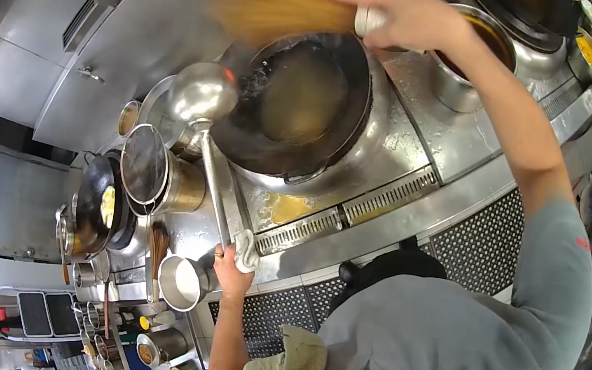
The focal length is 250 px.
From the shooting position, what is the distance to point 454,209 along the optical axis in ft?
1.737

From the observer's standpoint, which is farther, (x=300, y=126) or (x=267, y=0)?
(x=300, y=126)

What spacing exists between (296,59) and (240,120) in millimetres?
235

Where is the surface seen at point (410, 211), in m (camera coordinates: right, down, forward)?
(0.282, 0.067, 0.573)

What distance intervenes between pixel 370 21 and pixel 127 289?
1.248 m

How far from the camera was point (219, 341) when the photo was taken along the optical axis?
420mm

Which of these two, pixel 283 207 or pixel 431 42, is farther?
pixel 283 207

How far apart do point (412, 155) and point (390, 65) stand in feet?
0.857

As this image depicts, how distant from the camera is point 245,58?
619 millimetres

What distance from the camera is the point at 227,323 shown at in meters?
0.443

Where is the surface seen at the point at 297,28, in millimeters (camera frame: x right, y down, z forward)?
(9, -201, 285)

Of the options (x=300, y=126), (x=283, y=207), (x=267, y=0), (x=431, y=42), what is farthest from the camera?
(x=283, y=207)

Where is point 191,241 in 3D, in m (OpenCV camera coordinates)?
(-0.354, 0.201, 0.808)

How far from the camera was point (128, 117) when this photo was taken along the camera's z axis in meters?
0.939

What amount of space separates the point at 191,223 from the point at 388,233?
2.068 ft

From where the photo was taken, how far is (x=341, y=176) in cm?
66.2

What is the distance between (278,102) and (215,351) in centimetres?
62.3

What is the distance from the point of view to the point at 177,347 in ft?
3.948

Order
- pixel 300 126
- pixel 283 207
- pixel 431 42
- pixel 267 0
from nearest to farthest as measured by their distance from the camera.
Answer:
1. pixel 431 42
2. pixel 267 0
3. pixel 300 126
4. pixel 283 207

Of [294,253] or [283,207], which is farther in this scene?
[283,207]

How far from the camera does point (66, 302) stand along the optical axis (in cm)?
106.9

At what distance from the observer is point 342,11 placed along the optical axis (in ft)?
0.854

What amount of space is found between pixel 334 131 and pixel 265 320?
1298mm
